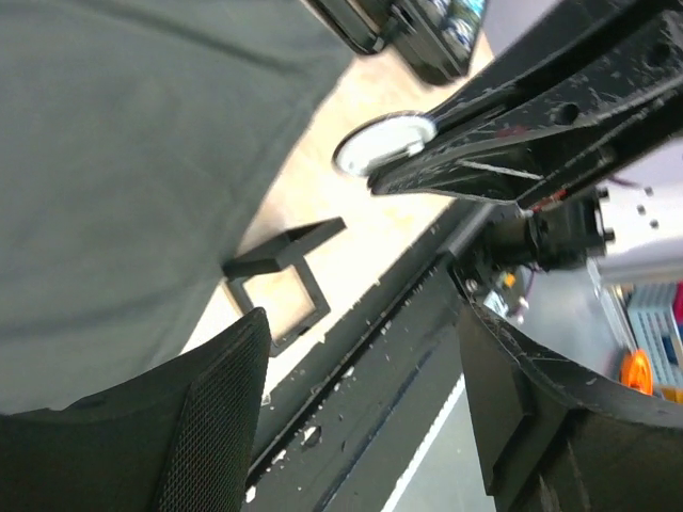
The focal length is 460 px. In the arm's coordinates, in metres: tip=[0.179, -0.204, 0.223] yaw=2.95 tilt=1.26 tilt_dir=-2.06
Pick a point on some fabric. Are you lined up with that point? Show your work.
Fabric: at (112, 114)
Going straight down, the gripper lands at: (151, 350)
Error right in the picture ≈ -0.047 m
Error up in the picture ≈ 0.152 m
Picture right, in the arm's axes = (cos(yaw), sin(yaw)) = (cos(2.95), sin(2.95)) = (-0.982, 0.190)
Picture up, in the arm's axes = (-sin(yaw), cos(yaw)) = (-0.190, -0.982)
Move = error right × picture right + error up × picture up = -0.047 × (-0.982, 0.190) + 0.152 × (-0.190, -0.982) = (0.017, -0.158) m
Goal = tip + move = (0.179, -0.204) + (0.017, -0.158) = (0.196, -0.362) m
Distance to move = √(0.017² + (-0.158)²) = 0.159 m
Lined up (within 0.02 m)? 0.159 ≥ 0.02, so no
